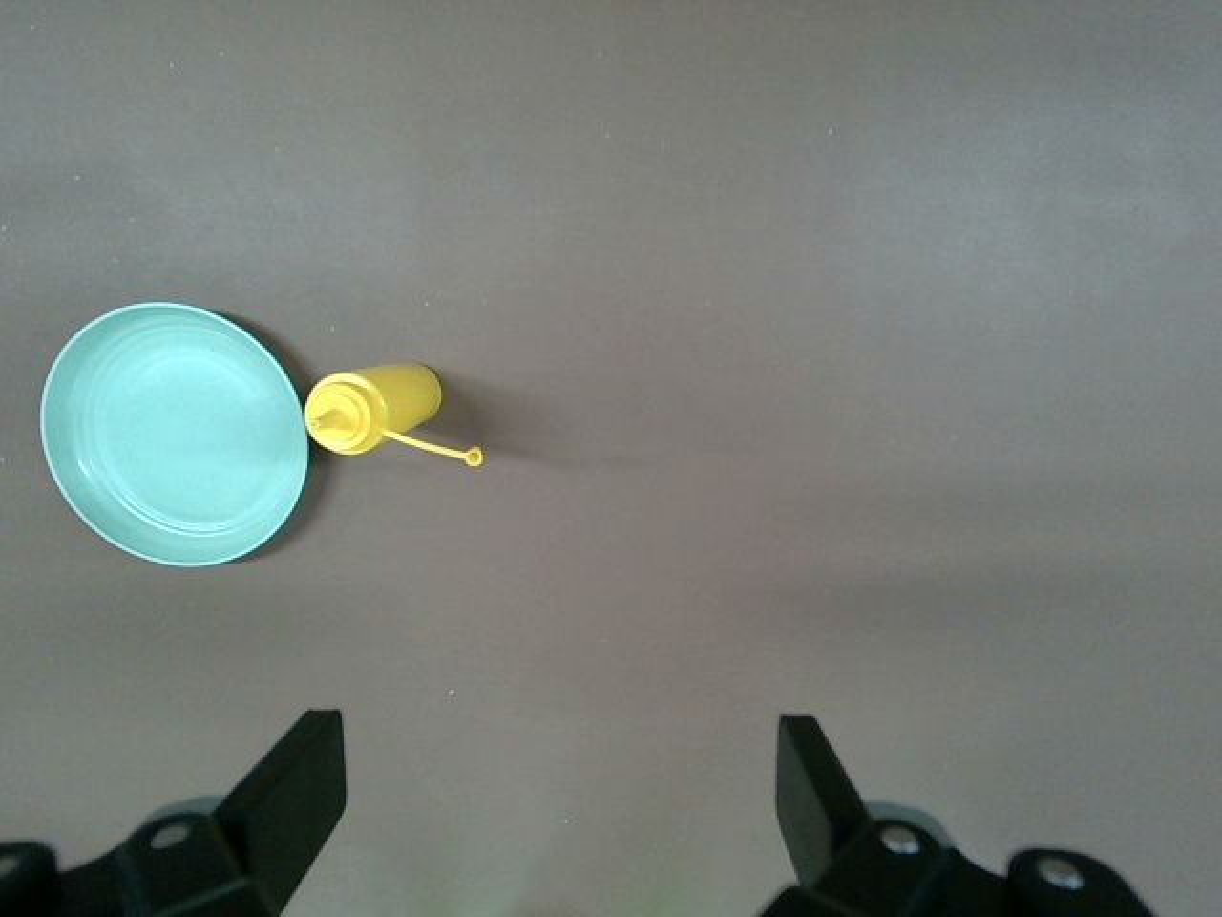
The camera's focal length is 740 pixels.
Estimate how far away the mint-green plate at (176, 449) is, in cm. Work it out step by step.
Physical span ≈ 19.7 cm
Opposite edges: (173, 304), (173, 564)
Apparent span = 564 - 304 = 260 px
Depth = focal length * physical span / apparent span = 740 * 19.7 / 260 = 56.1 cm
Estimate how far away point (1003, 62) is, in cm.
51.3
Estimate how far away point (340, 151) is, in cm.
52.9
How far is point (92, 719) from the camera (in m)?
0.617
